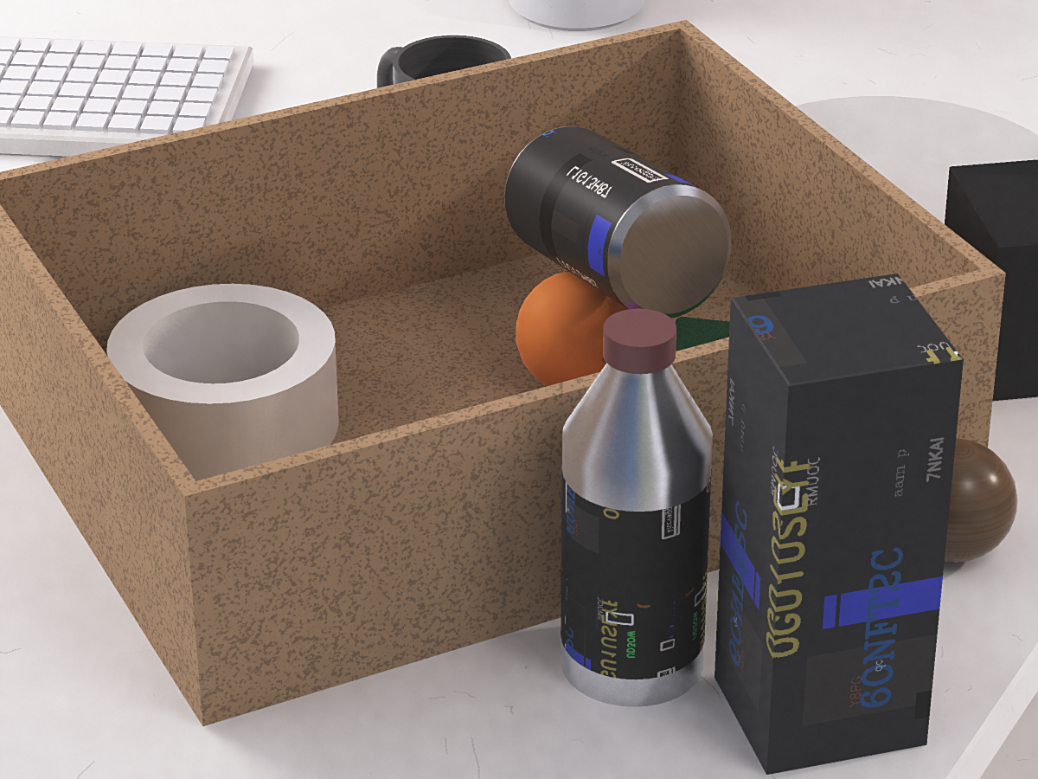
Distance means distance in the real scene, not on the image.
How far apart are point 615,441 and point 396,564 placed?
0.399ft

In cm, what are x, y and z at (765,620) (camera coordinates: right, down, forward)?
(10.1, 9.4, 117.2)

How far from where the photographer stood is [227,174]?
1.451m

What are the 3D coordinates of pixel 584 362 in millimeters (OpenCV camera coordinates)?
(32, -13, 1414)

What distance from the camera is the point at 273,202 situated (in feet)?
4.829

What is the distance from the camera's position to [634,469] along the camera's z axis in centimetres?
117.8

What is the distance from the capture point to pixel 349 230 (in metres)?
1.502

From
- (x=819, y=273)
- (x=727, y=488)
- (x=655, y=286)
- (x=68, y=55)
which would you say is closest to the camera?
(x=727, y=488)

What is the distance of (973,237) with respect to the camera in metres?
1.435

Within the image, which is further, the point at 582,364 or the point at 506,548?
the point at 582,364

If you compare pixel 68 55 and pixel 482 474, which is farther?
pixel 68 55

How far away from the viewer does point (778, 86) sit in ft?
5.712

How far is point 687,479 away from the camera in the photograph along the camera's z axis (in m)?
1.187

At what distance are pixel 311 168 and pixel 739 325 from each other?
0.387 meters

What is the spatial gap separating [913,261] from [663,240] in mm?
124

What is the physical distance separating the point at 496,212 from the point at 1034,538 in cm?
35.8

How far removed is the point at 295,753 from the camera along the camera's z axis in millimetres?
1217

